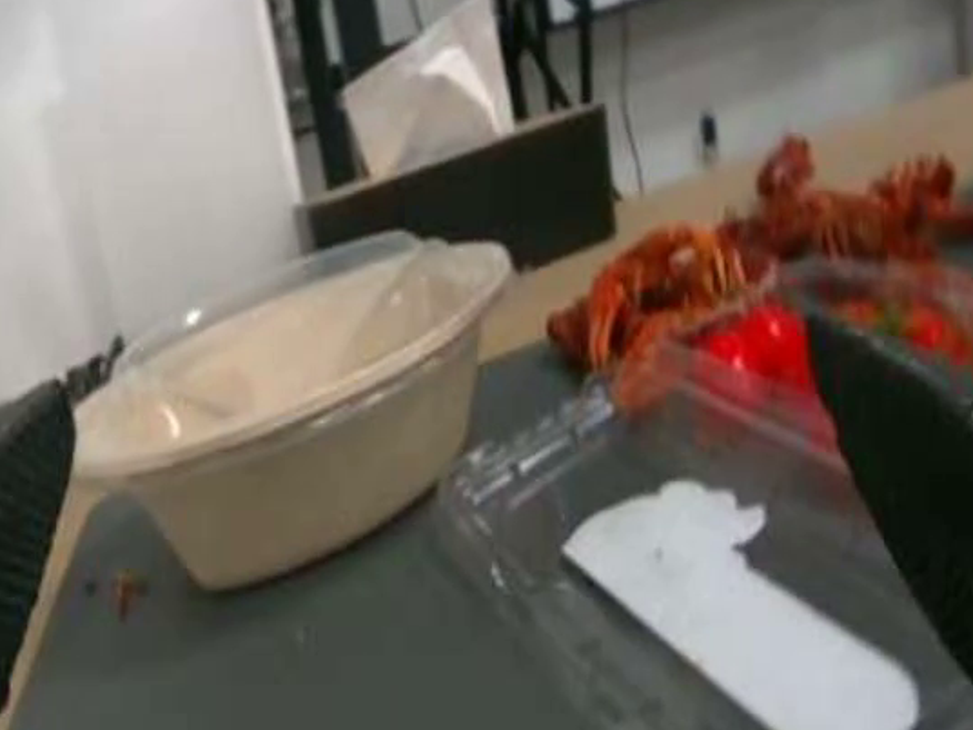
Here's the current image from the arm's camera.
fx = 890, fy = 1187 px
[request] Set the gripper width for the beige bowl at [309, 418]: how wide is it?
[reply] roughly 15.0 centimeters
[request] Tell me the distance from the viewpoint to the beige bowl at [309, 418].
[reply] roughly 31.9 centimeters
